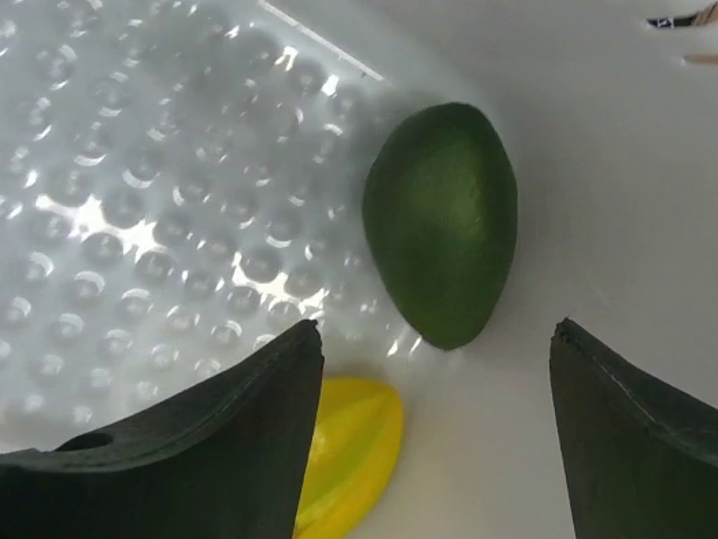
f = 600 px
### The point at (610, 310) is it farther from camera than the point at (118, 133)?
1) Yes
2) No
2

### So how far away from us is the point at (119, 276) in this picture?
1) 14.2 cm
2) 8.2 cm
3) 24.6 cm
3

### Judging from the image, how far is the point at (118, 133) from the point at (185, 96)?
1) 2.7 cm
2) 5.7 cm
3) 1.3 cm
1

### distance the point at (182, 265) and the point at (263, 174)
1) 19.5 cm
2) 9.8 cm
3) 4.9 cm
4) 2.4 cm
3

